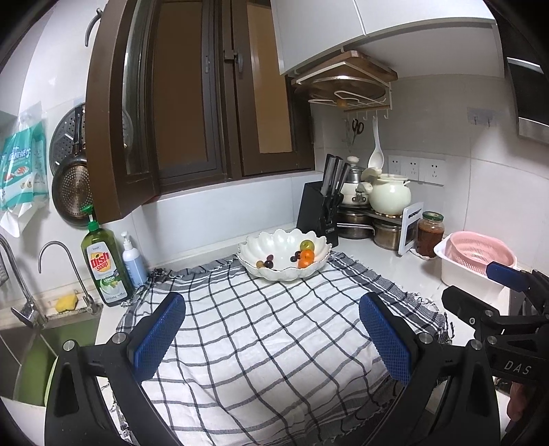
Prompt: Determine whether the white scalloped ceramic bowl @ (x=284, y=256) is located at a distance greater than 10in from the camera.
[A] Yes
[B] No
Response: [A]

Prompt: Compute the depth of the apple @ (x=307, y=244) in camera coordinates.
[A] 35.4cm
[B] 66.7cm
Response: [B]

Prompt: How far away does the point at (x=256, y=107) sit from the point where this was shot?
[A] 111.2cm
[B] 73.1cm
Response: [B]

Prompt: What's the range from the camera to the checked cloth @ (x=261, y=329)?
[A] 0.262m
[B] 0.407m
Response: [B]

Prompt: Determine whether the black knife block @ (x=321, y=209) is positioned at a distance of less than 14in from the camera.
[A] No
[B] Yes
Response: [A]

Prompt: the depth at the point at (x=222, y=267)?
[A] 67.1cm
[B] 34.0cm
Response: [A]

